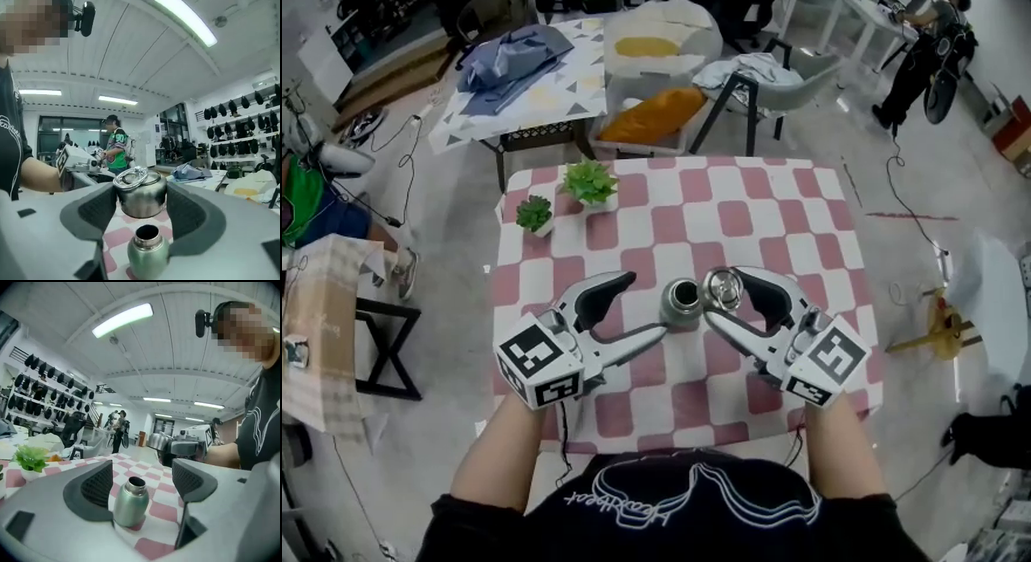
[request] How far is point (81, 82) from where the picture was taken? No need to be exact.
[reply] 6 ft
[request] How far is point (92, 80) from where the picture was taken? No need to be exact.
[reply] 7 ft
[request] How far is point (151, 51) from where the picture was taken? No need to be exact.
[reply] 5 ft
[request] How far is point (199, 86) from where the picture was taken? No need to be exact.
[reply] 8 ft
